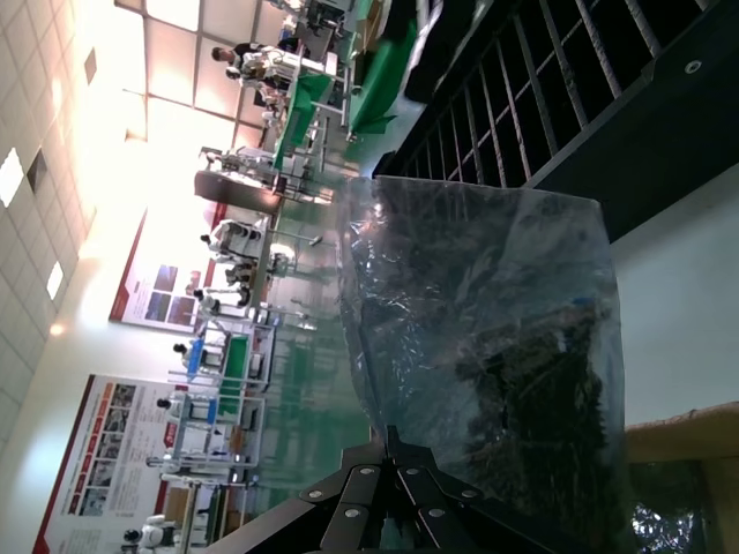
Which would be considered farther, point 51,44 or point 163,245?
point 163,245

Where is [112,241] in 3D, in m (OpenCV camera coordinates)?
(-4.414, -0.574, 7.824)

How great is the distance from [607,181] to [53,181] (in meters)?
7.309

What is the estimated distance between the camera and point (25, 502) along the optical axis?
610.4 centimetres

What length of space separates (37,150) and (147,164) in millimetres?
2946

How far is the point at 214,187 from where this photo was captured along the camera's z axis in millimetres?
8054

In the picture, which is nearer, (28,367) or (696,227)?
(696,227)

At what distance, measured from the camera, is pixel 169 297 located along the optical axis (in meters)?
7.838

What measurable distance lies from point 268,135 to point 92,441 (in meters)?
5.622

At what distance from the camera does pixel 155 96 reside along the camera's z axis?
25.729 feet

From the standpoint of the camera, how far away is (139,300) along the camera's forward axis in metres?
7.650

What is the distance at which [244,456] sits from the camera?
6572 millimetres

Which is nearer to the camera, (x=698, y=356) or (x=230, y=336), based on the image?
(x=698, y=356)

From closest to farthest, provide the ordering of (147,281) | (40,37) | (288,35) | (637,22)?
1. (637,22)
2. (40,37)
3. (288,35)
4. (147,281)

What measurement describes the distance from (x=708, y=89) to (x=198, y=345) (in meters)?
6.560

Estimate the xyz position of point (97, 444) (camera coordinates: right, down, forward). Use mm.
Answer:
(-4006, 2536, 6680)

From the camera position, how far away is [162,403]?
644.2cm

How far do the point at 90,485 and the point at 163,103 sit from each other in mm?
6257

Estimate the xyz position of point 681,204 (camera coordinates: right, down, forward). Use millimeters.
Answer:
(312, -69, 444)

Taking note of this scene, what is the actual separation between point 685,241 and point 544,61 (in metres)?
0.243

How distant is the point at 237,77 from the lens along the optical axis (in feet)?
18.614

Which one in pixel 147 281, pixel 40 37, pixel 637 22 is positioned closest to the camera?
pixel 637 22

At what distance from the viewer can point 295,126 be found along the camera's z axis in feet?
17.035
